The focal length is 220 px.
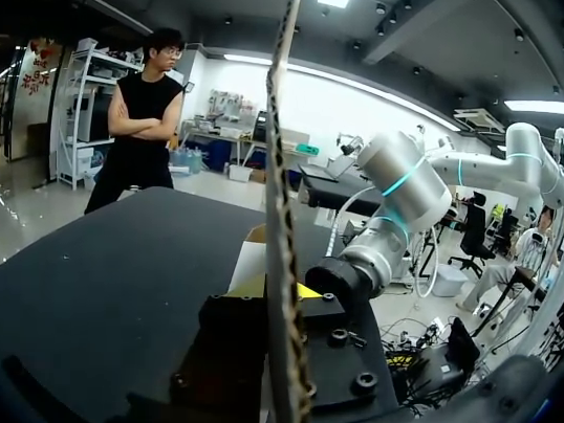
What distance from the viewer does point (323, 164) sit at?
4.729 m

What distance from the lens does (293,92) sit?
431.1 cm

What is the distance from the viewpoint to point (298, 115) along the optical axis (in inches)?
175.41

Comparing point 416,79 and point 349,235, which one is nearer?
point 349,235

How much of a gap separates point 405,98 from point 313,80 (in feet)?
7.027

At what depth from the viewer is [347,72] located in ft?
12.339

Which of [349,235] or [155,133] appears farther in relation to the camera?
[349,235]

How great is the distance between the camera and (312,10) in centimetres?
251.1

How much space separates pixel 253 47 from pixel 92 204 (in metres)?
4.402

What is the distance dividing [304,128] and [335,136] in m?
0.720

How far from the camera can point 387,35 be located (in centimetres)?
227.0

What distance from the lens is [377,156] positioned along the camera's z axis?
0.985ft

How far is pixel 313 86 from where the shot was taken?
426.6 centimetres

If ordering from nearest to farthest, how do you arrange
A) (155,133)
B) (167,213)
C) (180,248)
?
1. (180,248)
2. (167,213)
3. (155,133)

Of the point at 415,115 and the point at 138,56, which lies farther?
the point at 415,115

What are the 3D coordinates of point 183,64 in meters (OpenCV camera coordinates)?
(-2.081, -3.118, 3.618)

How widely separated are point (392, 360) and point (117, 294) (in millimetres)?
1332

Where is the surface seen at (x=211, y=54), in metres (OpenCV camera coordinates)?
(-1.631, -3.634, 4.023)

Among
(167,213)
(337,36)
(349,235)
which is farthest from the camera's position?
(337,36)

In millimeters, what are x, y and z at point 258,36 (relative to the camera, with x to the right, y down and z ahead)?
(-459, -3645, 3535)

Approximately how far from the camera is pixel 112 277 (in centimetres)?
27.7

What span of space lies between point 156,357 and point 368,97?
5.414 meters

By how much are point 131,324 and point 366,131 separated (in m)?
5.188
